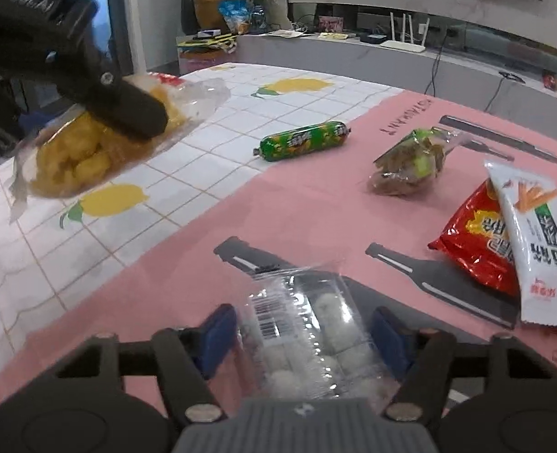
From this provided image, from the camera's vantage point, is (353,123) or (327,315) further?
(353,123)

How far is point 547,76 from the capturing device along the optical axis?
1.083 metres

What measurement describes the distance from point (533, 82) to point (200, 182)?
1.477m

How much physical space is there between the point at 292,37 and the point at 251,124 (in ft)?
4.889

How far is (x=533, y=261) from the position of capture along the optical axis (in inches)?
5.35

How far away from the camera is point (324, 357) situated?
120 mm

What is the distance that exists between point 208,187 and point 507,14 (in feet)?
5.224

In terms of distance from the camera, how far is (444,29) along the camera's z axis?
127.3 centimetres

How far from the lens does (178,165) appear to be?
298 millimetres

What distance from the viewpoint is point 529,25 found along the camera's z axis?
995 mm

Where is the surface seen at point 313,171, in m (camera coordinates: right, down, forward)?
(0.028, -0.045, 0.275)

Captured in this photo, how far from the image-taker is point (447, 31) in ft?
4.169

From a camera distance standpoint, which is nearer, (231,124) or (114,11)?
(231,124)

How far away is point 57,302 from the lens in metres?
0.178

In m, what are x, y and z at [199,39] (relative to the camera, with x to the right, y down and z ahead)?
(-0.487, -1.098, 1.774)

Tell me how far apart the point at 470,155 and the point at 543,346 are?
0.213m

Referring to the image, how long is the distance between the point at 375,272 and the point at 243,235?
0.280 ft

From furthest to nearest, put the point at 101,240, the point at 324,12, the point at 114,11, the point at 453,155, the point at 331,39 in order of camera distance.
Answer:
the point at 114,11 → the point at 324,12 → the point at 331,39 → the point at 453,155 → the point at 101,240

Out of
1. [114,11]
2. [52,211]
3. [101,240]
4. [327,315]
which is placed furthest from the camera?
[114,11]

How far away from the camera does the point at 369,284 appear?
179mm

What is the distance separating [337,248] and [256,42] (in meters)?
1.846

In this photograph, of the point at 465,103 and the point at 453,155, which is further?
the point at 465,103

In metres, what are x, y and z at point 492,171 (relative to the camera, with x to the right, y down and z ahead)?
(0.143, -0.039, 0.196)
